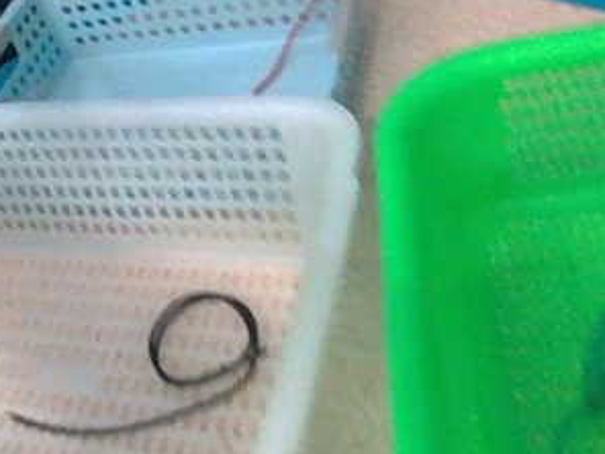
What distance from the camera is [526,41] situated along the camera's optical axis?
43.9 centimetres

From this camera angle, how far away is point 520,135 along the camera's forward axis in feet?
1.515

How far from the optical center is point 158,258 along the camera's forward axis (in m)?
0.514

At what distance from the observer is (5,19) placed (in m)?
0.623

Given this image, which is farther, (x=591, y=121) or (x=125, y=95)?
(x=125, y=95)

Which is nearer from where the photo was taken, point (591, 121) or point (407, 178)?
point (407, 178)

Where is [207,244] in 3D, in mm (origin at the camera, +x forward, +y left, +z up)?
(505, 60, -10)

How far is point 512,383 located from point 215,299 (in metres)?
0.172

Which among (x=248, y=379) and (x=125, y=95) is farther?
(x=125, y=95)

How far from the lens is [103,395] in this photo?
45.5cm

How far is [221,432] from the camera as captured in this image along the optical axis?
1.397 ft

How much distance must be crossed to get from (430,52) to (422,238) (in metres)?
0.265

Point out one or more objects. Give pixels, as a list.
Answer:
- black cable (201,344)
- red-brown cable (285,56)

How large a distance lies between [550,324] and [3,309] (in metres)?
0.333

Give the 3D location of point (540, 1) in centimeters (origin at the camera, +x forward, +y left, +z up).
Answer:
(61.9, -18.2, 17.4)

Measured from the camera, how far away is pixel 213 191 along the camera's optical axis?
481 mm

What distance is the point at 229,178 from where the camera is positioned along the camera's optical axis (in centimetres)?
47.2

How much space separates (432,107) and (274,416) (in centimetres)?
19.8
